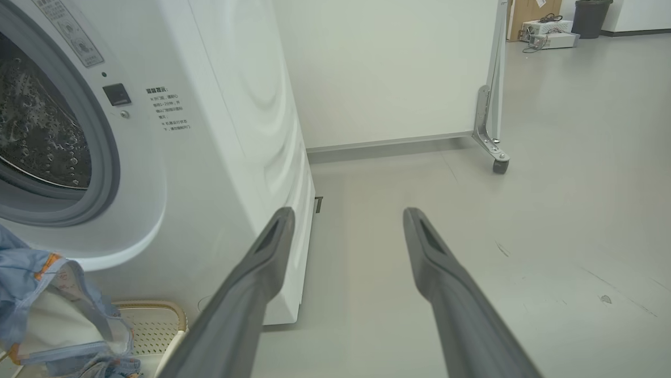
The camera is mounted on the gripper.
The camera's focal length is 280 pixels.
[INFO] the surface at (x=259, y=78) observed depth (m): 0.455
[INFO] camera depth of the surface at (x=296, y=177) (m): 0.623
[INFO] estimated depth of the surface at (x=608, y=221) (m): 0.620
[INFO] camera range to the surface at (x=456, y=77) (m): 0.861
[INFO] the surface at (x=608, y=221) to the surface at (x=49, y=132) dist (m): 1.067
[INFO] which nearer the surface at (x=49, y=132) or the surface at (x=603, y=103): surface at (x=49, y=132)
